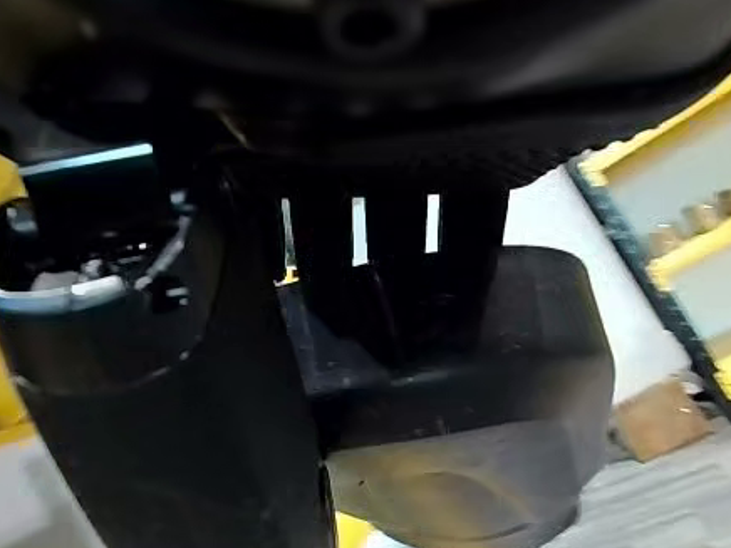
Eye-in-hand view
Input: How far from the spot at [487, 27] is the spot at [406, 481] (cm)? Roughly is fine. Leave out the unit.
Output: 8
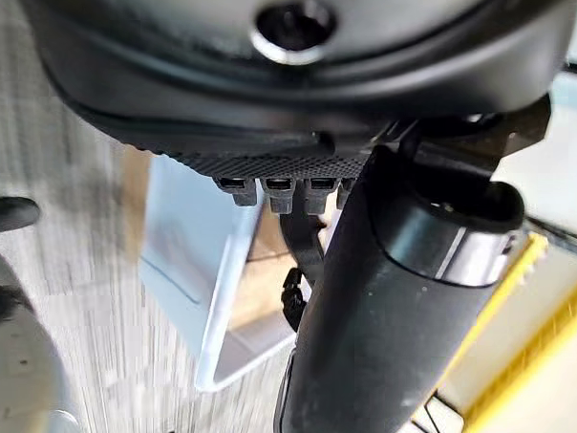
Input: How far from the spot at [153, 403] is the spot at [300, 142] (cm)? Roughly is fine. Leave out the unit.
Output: 151
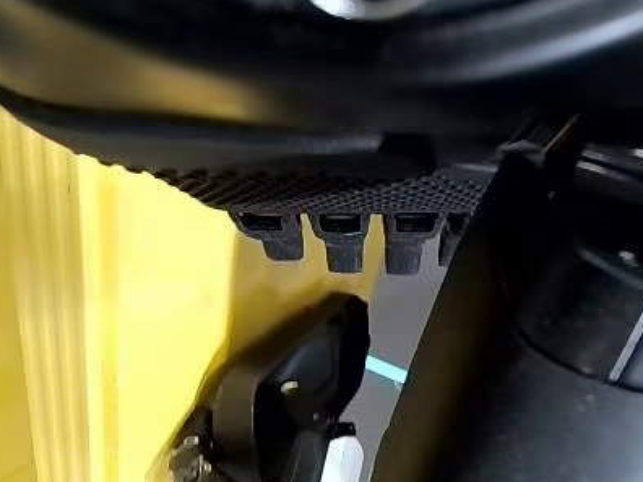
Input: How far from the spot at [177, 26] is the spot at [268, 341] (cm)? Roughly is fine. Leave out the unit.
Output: 36
